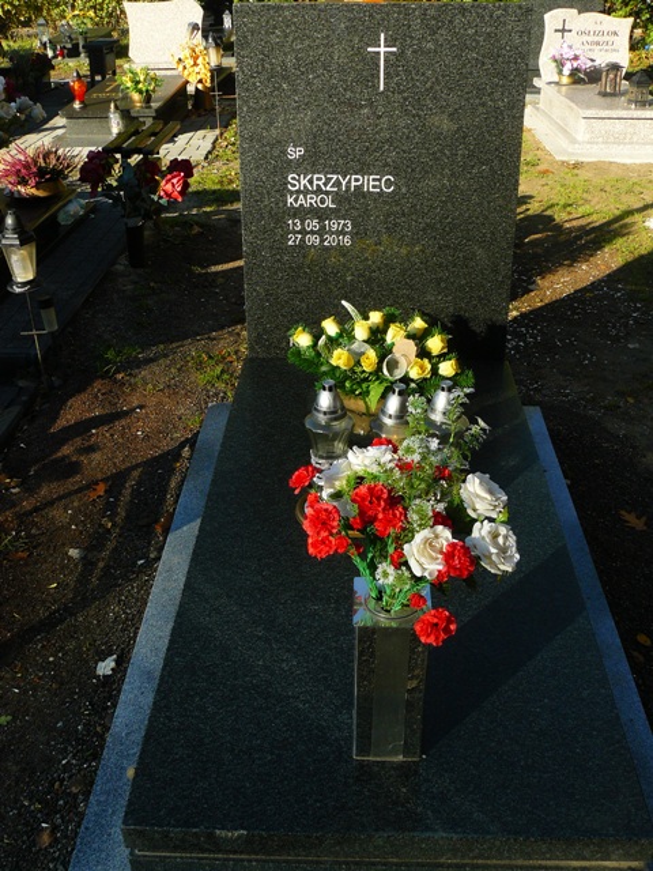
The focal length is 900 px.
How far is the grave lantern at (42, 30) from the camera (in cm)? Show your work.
Edges: (40, 17), (45, 45)
Actual size ≈ 34.0 cm
Apparent size = √((45 − 40)² + (45 − 17)²) = 28 px
Depth = focal length × actual size / apparent size = 900 × 34.0 / 28 = 1092.9 cm
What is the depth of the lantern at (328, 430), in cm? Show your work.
Edges: (322, 382), (335, 460)
Actual size ≈ 19.9 cm
Apparent size = √((335 − 322)² + (460 − 382)²) = 79 px
Depth = focal length × actual size / apparent size = 900 × 19.9 / 79 = 226.7 cm
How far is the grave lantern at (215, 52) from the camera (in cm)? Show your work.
Edges: (210, 32), (216, 68)
Actual size ≈ 29.4 cm
Apparent size = √((216 − 210)² + (68 − 32)²) = 36 px
Depth = focal length × actual size / apparent size = 900 × 29.4 / 36 = 735.0 cm
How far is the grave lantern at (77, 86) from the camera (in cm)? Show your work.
Edges: (74, 70), (83, 106)
Actual size ≈ 29.5 cm
Apparent size = √((83 − 74)² + (106 − 70)²) = 37 px
Depth = focal length × actual size / apparent size = 900 × 29.5 / 37 = 717.6 cm
